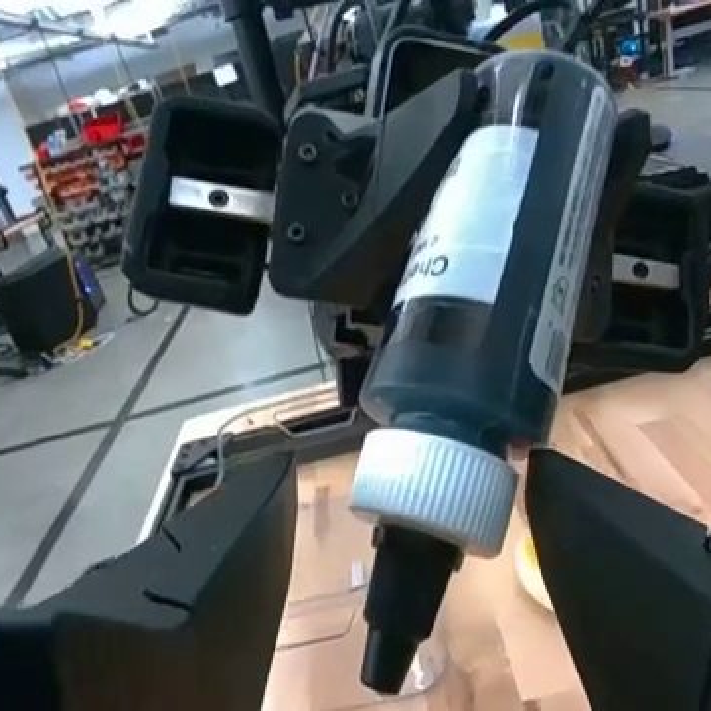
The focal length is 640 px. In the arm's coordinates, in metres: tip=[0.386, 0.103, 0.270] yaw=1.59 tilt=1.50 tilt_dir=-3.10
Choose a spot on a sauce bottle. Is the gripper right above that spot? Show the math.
Sauce bottle: at (490, 318)
Where the gripper would land: (416, 473)
Offset right in the picture ≈ 0.019 m
Offset up in the picture ≈ 0.004 m
Picture right, in the arm's axes = (cos(yaw), sin(yaw)) = (cos(1.59), sin(1.59)) = (-0.019, 1.000)
Picture up, in the arm's axes = (-sin(yaw), cos(yaw)) = (-1.000, -0.019)
Move = offset right · picture right + offset up · picture up = 0.019 · (-0.019, 1.000) + 0.004 · (-1.000, -0.019) = (-0.004, 0.019) m
Target = tip + move = (0.386, 0.103) + (-0.004, 0.019) = (0.382, 0.122) m
Length of the move = √((-0.004)² + 0.019²) = 0.019 m
Lined up (within 0.02 m)? 0.019 < 0.02, so yes
